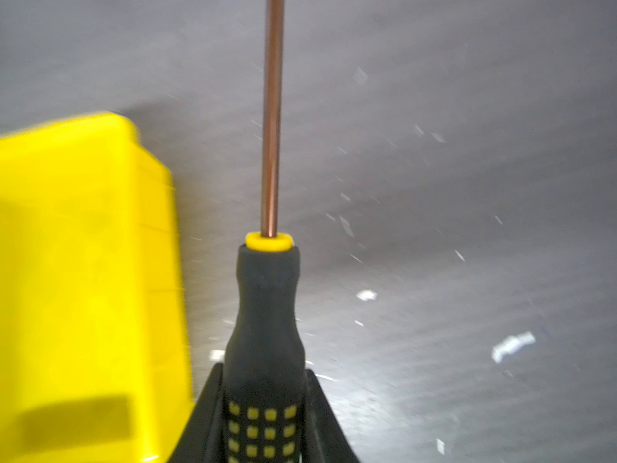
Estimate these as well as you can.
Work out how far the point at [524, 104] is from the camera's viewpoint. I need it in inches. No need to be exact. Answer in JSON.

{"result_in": 9}

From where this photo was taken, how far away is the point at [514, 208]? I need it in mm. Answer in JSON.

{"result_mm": 225}

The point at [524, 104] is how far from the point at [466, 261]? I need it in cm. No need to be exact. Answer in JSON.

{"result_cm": 13}

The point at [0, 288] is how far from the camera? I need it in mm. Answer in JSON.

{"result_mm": 195}

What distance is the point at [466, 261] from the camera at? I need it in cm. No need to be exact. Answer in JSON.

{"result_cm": 22}

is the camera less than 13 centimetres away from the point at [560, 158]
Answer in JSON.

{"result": false}

